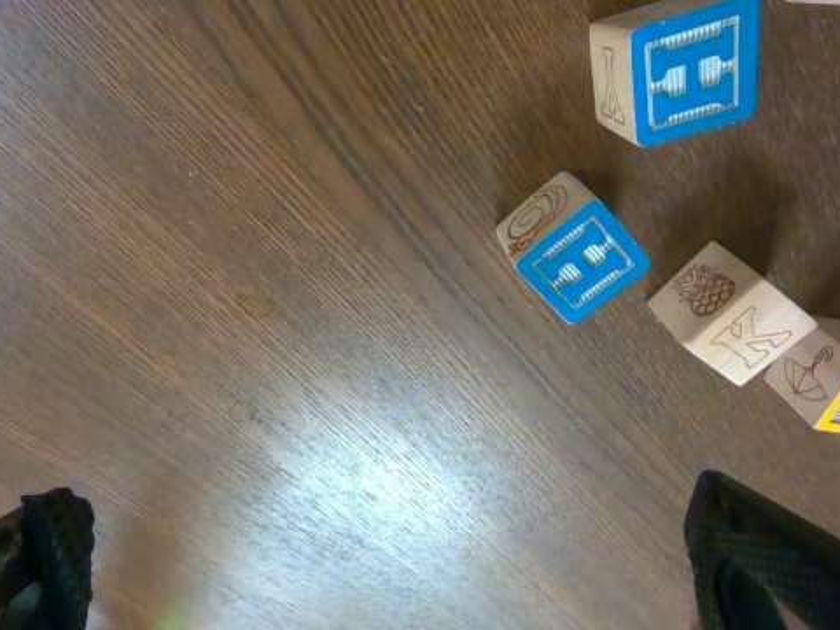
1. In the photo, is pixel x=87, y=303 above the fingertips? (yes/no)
yes
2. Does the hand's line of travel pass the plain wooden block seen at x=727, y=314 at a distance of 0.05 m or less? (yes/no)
no
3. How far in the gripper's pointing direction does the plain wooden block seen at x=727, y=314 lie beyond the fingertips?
0.086 m
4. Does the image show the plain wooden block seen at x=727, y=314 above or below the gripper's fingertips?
above
